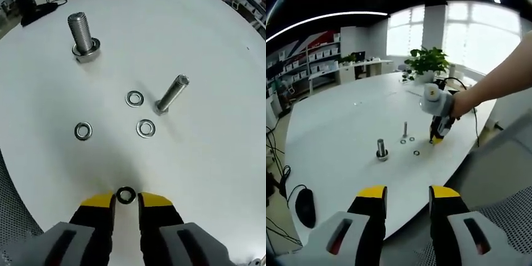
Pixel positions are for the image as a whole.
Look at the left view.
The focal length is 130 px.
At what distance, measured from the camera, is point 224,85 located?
15.6 centimetres

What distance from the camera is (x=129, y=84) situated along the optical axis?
14.0 cm

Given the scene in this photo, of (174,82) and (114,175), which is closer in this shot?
(174,82)

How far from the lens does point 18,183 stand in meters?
0.109

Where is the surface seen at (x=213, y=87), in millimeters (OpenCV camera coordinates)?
(115, -65, 152)

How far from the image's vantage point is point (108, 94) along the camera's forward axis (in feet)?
0.448

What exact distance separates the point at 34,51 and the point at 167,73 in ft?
0.713

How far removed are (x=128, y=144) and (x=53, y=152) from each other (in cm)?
8.2

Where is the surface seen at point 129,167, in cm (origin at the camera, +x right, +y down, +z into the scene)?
(-0.3, 3.3, 12.6)

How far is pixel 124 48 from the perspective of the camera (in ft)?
0.492

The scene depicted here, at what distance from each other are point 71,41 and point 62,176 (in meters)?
0.193

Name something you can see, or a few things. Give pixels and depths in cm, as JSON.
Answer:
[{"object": "white table", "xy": [212, 173], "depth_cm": 13.1}, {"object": "slim stud", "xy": [171, 94], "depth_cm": 10.0}]

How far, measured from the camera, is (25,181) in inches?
4.37

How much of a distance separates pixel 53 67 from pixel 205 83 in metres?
0.211

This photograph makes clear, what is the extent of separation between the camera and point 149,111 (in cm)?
13.7

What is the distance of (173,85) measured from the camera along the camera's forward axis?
89 mm

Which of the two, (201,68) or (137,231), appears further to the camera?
(201,68)

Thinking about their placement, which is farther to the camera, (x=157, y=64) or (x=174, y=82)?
(x=157, y=64)
